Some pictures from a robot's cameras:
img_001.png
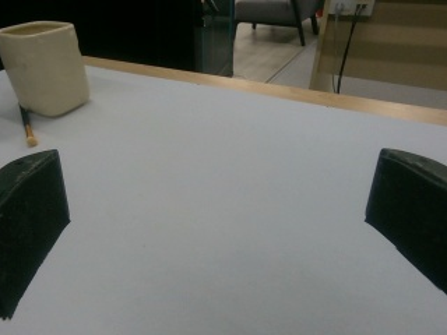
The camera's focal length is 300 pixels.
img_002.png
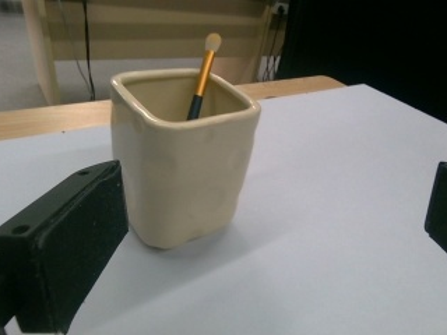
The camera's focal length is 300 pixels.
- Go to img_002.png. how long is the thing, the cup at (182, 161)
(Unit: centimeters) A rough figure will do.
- About 13 cm, I think.
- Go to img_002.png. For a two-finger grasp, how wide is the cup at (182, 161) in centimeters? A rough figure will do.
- I'd estimate 9 cm.
